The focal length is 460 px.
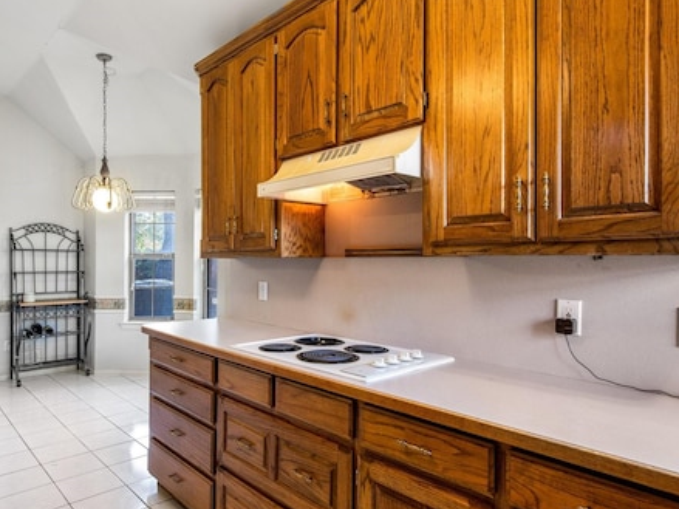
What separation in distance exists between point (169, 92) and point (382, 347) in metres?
3.55

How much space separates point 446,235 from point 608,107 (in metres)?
0.57

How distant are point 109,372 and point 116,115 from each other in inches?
113

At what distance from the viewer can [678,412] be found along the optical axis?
4.24ft

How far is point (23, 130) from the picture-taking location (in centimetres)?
473

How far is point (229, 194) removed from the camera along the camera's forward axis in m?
2.55

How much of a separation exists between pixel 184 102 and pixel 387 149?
11.1ft

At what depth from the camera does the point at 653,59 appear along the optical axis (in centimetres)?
125

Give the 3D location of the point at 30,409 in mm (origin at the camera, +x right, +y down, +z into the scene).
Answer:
(-2766, 1384, 3774)

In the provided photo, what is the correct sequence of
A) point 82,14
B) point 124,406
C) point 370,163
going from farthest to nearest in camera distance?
point 124,406, point 82,14, point 370,163

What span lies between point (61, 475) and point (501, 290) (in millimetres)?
2741

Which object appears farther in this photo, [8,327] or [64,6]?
[8,327]

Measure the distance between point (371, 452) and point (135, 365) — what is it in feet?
14.5

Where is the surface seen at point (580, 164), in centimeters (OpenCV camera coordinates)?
(65, -24, 135)

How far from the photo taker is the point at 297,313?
8.65 feet

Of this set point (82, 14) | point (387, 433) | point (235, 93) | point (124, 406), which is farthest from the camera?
point (124, 406)

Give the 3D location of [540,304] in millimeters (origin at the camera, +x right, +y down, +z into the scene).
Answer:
(694, 176, 1718)

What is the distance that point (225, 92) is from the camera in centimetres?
257

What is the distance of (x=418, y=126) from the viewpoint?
171cm

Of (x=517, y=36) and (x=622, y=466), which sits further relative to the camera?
(x=517, y=36)

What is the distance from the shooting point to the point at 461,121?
1.59 m

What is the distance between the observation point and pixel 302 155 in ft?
7.04
